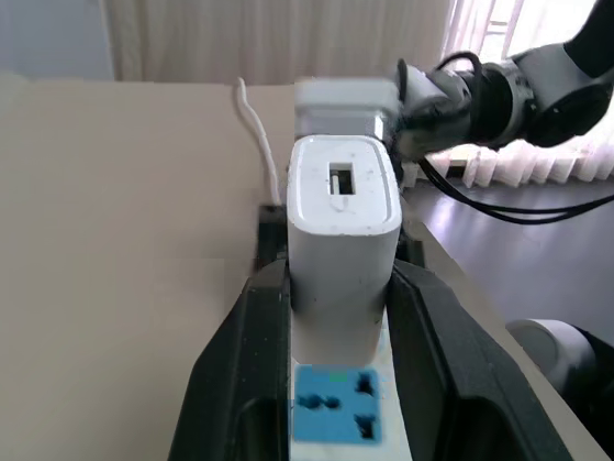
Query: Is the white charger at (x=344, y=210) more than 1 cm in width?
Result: yep
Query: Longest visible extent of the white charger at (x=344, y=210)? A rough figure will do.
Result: roughly 6 cm
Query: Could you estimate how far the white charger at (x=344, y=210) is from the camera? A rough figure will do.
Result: roughly 9 cm
